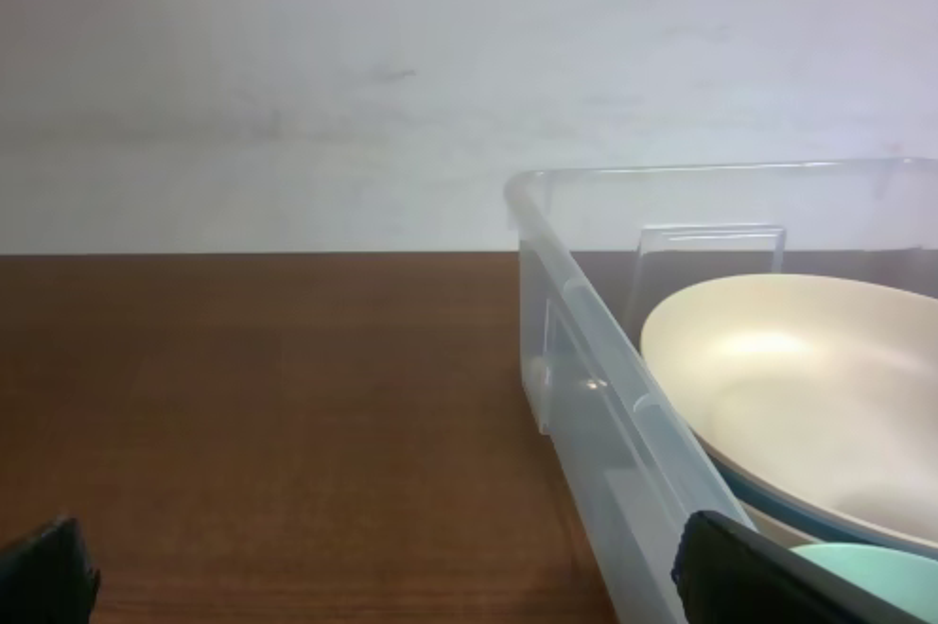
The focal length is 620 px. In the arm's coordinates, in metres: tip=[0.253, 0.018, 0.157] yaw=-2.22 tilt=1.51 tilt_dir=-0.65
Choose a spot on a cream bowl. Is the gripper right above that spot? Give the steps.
Cream bowl: pixel (842, 398)
Spot straight below the gripper: below the image
Gap right in the image ~ 0.253 m
Gap up in the image ~ 0.214 m
Image right, in the arm's axes = (cos(yaw), sin(yaw)) = (cos(-2.22), sin(-2.22)) = (-0.605, -0.797)
Image up, in the arm's axes = (-sin(yaw), cos(yaw)) = (0.797, -0.605)
Move = gap right * image right + gap up * image up = 0.253 * (-0.605, -0.797) + 0.214 * (0.797, -0.605) = (0.017, -0.331) m
New position = tip + move = (0.253, 0.018) + (0.017, -0.331) = (0.270, -0.313) m
Length of the move = sqrt(0.017**2 + (-0.331)**2) = 0.331 m
Lined up (within 0.02 m)? 0.331 >= 0.02, so no
